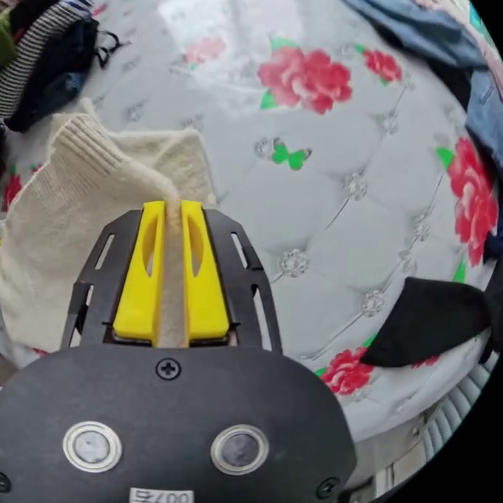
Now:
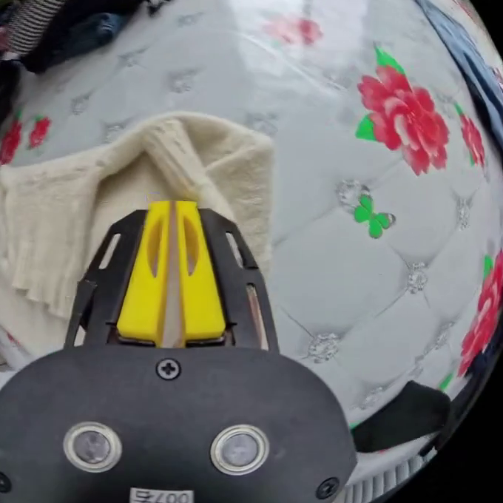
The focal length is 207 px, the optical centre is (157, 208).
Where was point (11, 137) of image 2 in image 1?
[11, 189]
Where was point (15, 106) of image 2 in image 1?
[8, 162]
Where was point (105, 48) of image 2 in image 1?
[74, 101]
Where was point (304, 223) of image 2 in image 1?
[237, 178]
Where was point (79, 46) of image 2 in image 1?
[53, 103]
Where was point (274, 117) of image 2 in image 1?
[200, 118]
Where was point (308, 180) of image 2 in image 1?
[233, 150]
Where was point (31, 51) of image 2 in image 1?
[13, 114]
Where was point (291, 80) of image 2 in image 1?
[208, 88]
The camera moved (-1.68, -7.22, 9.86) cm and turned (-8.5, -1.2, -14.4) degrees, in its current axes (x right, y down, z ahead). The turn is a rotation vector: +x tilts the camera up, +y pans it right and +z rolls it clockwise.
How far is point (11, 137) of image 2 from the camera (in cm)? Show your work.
In image 1: (11, 189)
Lens distortion: too large to triangulate
Depth ≈ 55.1 cm
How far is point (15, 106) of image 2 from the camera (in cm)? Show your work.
In image 1: (8, 162)
Lens distortion: too large to triangulate
Depth ≈ 59.2 cm
